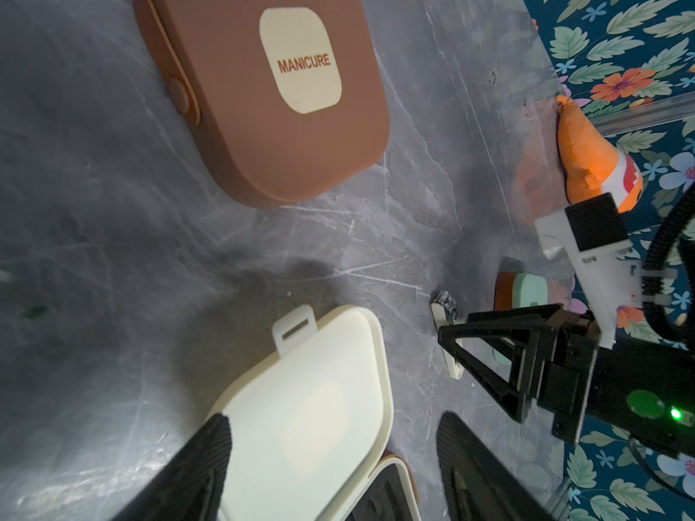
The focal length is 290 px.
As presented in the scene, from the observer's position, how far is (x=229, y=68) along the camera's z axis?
110mm

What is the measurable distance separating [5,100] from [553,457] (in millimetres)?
792

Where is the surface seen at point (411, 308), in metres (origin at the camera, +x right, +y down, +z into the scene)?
(0.051, 0.037, 0.238)

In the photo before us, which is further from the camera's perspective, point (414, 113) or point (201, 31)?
point (414, 113)

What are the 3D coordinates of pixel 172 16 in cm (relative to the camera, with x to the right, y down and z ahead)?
(-5.9, -7.7, 9.7)

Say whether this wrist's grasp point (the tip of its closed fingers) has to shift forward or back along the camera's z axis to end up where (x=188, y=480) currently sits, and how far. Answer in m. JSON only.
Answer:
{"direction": "back", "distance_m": 0.029}

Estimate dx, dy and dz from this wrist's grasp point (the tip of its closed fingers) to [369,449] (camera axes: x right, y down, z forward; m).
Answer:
(0.017, 0.068, 0.100)

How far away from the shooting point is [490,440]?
353mm

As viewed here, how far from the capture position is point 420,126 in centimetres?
24.4

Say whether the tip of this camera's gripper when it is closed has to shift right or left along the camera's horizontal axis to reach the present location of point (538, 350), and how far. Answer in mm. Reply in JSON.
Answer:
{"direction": "right", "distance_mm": 121}

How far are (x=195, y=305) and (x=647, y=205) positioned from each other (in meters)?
0.860

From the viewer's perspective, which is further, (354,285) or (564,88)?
(564,88)

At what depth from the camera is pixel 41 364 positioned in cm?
9.5

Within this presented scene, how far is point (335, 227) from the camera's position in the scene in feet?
0.598

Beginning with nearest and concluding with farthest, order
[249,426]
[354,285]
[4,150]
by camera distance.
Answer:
[4,150] < [249,426] < [354,285]

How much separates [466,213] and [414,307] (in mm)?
121

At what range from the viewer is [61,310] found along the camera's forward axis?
9.8 cm

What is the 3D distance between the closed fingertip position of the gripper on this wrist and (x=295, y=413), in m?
0.070

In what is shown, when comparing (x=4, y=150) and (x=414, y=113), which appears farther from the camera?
(x=414, y=113)

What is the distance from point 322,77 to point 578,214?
178 mm

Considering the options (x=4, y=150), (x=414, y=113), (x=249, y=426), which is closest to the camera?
(x=4, y=150)

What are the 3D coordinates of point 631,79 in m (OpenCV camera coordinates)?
(0.530, -0.317, 0.561)

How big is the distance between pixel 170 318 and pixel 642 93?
871mm

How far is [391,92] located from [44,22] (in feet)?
0.611

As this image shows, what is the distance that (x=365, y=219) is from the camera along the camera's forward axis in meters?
0.200

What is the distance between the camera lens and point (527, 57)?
0.423 metres

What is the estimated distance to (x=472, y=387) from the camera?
1.038 ft
